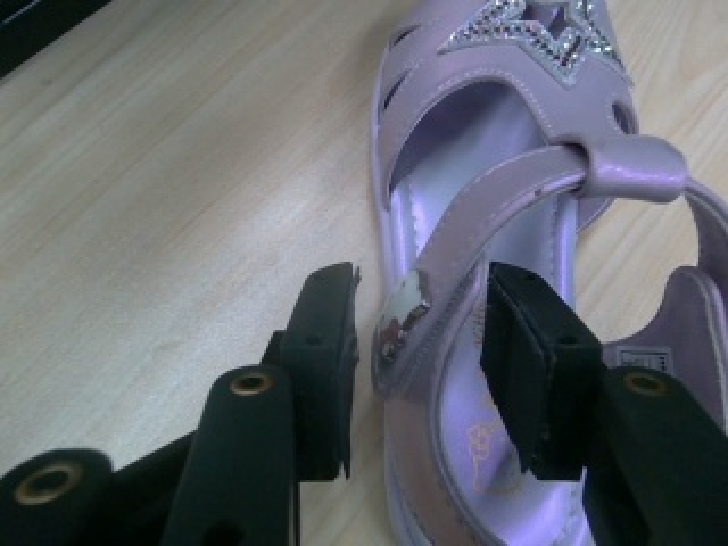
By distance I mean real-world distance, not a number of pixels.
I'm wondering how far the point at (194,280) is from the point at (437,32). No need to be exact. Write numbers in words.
three inches
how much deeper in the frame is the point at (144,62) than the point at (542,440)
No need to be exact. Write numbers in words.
three inches
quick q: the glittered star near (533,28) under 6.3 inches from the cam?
yes
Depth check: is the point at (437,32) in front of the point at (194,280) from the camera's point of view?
yes
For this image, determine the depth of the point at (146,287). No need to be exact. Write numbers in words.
five inches
